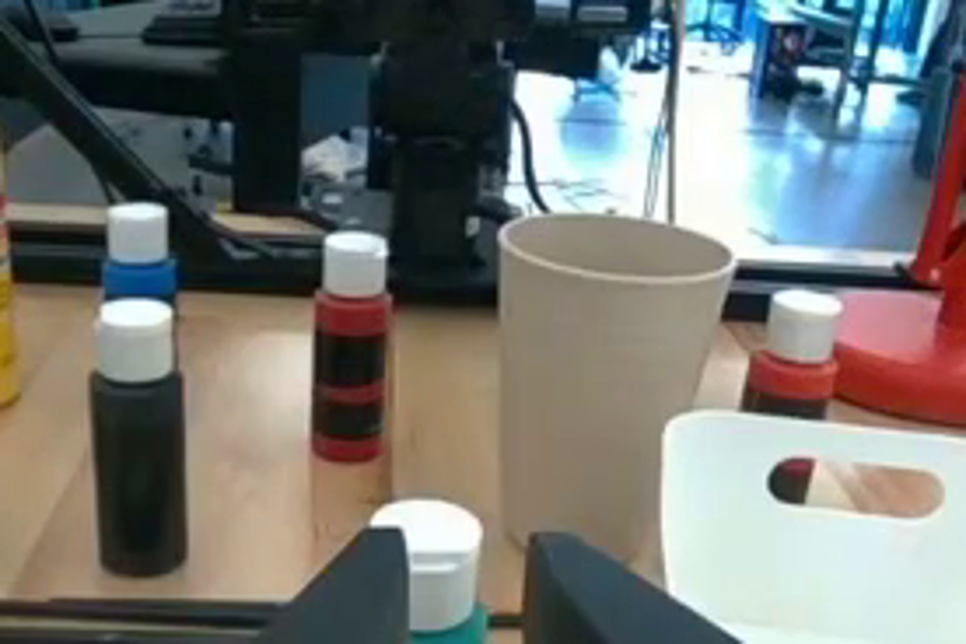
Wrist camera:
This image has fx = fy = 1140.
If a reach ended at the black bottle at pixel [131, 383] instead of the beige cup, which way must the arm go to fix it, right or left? Right
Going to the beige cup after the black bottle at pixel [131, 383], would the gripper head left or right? Right
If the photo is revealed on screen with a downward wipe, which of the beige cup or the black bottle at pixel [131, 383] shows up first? The beige cup
